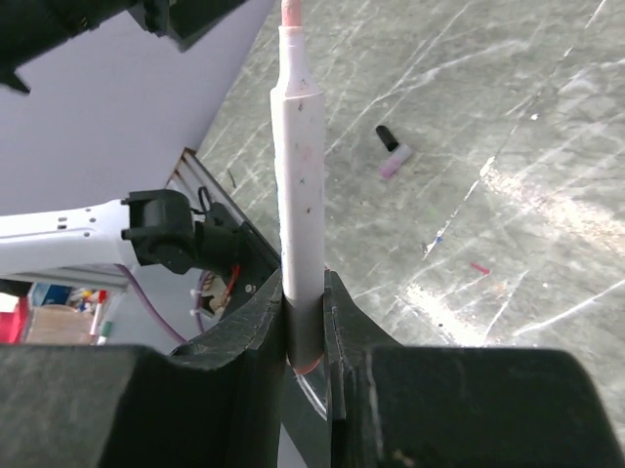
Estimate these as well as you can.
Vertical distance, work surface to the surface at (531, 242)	0.0 centimetres.
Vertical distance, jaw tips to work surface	20.5 centimetres.
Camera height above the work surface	31.1 centimetres.
